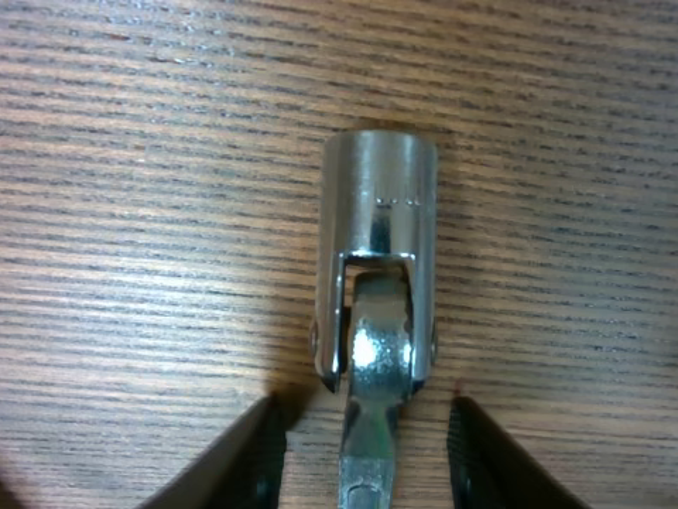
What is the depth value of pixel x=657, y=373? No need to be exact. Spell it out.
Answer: Nine centimetres.
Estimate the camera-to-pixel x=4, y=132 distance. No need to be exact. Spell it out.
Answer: Eight centimetres.
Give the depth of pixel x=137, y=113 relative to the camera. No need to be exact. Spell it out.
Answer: Seven centimetres.
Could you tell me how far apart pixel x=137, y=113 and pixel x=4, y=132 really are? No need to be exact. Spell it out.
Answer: Two centimetres.
